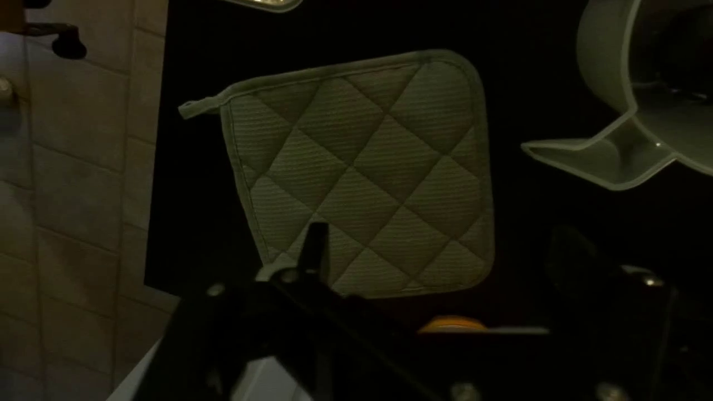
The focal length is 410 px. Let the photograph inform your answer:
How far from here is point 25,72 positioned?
1116 mm

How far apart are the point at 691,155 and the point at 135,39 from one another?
3.875ft

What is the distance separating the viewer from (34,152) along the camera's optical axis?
1.215 metres

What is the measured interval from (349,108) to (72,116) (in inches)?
45.94

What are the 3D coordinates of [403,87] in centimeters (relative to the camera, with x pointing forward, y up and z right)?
(30.4, 8.5, 3.3)

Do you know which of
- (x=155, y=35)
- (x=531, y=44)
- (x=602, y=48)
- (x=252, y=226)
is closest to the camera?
(x=602, y=48)

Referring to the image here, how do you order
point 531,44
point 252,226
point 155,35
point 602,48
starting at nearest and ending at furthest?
point 602,48, point 531,44, point 252,226, point 155,35

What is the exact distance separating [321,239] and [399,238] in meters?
0.213

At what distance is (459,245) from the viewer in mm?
347

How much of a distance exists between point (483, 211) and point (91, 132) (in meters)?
1.213

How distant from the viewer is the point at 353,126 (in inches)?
12.57

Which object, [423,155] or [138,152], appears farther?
[138,152]

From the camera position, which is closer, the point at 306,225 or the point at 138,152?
the point at 306,225

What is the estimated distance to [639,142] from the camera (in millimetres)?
208

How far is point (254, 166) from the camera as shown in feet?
1.132

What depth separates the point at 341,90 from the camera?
310mm

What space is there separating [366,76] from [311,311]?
23.8cm

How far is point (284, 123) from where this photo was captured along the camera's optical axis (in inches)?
12.86

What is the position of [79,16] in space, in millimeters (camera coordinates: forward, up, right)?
(1037, 470, -709)

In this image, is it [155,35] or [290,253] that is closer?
[290,253]

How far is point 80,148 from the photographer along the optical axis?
1188 millimetres

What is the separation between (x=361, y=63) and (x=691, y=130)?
0.215 m

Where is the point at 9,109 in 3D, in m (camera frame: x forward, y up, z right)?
(1.169, 0.263, -1.000)
